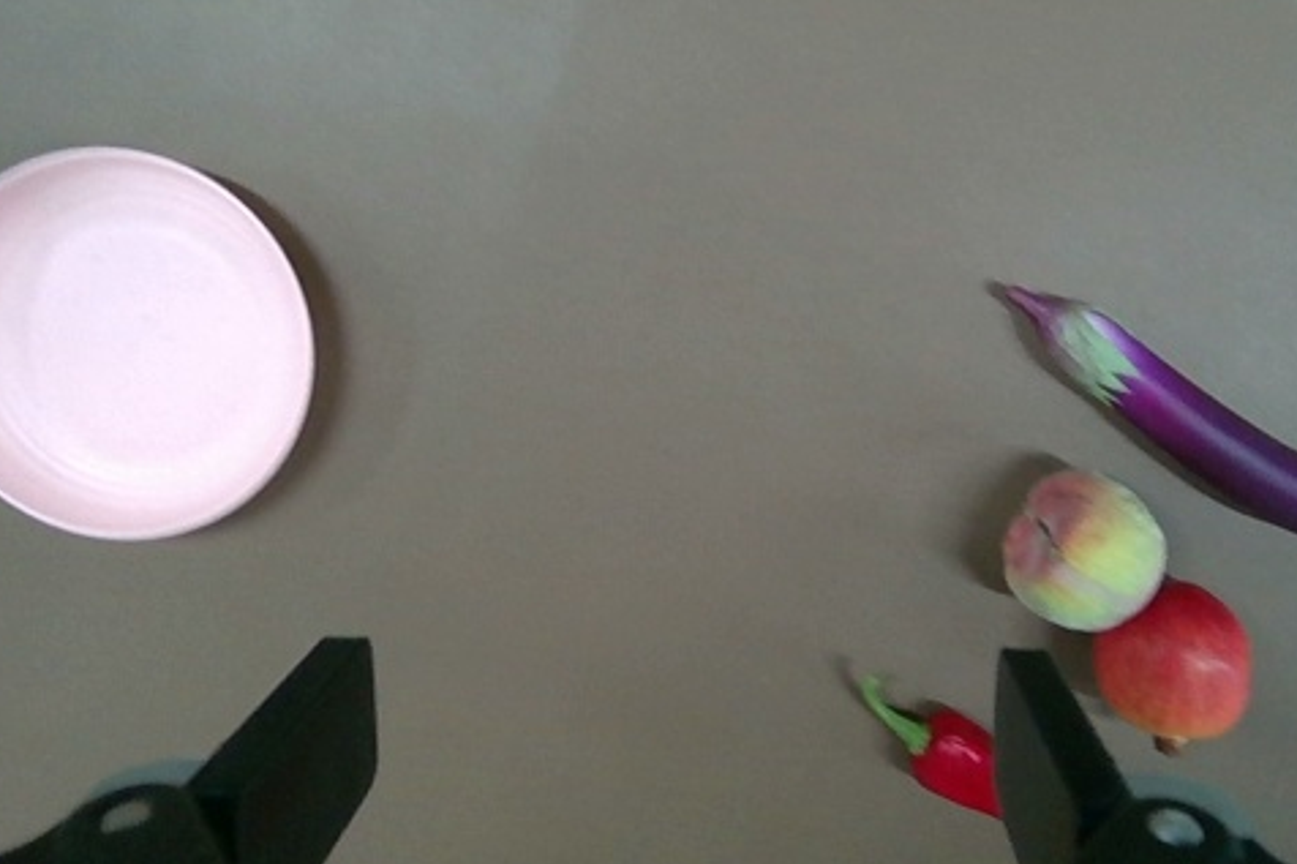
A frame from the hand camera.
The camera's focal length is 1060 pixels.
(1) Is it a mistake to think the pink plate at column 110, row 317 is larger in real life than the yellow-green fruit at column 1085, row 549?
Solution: No.
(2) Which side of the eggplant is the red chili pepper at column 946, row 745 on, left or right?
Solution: Left.
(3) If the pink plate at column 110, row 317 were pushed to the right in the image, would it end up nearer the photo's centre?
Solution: Yes.
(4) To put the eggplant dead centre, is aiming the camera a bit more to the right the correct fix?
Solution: Yes.
